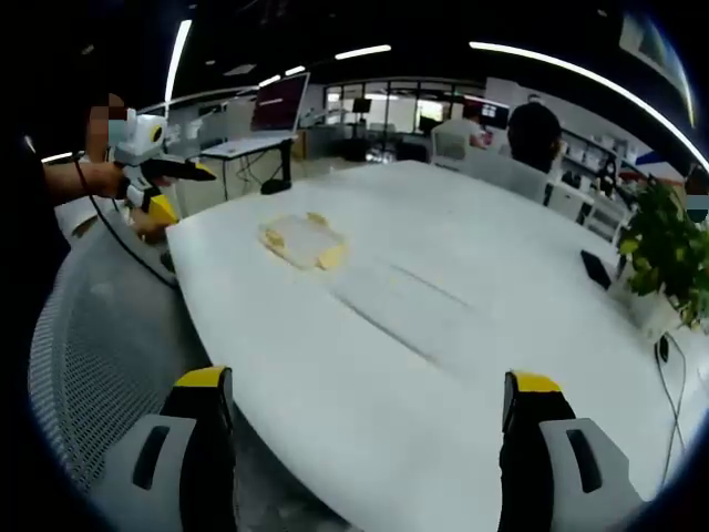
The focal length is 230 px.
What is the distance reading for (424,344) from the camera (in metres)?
0.25

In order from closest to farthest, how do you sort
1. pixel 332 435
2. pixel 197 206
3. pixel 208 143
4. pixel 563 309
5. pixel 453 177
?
pixel 332 435
pixel 563 309
pixel 453 177
pixel 197 206
pixel 208 143

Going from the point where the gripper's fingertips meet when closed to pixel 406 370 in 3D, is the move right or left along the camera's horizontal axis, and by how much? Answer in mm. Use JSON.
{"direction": "right", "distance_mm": 31}

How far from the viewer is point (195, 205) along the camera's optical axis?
1762 millimetres

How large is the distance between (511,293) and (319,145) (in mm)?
5097

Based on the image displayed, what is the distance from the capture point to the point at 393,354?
0.24m

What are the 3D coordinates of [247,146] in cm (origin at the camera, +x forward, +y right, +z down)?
(61.5, -37.5, -39.5)

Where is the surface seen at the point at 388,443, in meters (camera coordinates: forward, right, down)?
(0.157, 0.020, 0.147)

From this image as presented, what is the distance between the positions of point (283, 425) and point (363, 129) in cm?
570.6

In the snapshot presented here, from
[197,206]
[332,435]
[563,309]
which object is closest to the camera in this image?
[332,435]

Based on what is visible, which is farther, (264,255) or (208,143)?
(208,143)

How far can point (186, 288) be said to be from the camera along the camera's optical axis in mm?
289

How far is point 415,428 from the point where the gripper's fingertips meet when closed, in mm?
100

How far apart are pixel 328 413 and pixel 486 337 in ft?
0.66

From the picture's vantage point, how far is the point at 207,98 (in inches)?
140.43

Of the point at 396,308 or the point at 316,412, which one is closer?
the point at 316,412

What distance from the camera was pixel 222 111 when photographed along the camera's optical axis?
3.94m

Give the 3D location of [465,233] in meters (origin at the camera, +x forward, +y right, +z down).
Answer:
(0.477, 0.223, -0.079)

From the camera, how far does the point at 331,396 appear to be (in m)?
0.19

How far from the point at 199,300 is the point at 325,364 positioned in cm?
20.7

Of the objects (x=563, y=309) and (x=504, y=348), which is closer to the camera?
(x=504, y=348)

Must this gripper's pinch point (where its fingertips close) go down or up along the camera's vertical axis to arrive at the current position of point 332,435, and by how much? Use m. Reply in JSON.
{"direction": "down", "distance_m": 0.085}

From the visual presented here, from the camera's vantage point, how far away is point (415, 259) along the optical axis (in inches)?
14.88

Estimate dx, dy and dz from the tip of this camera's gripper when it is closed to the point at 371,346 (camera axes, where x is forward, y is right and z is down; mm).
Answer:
(115, -3, 27)

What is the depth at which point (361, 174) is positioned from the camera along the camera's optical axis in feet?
2.71

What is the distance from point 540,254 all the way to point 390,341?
0.44m

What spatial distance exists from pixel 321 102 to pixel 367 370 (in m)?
6.28
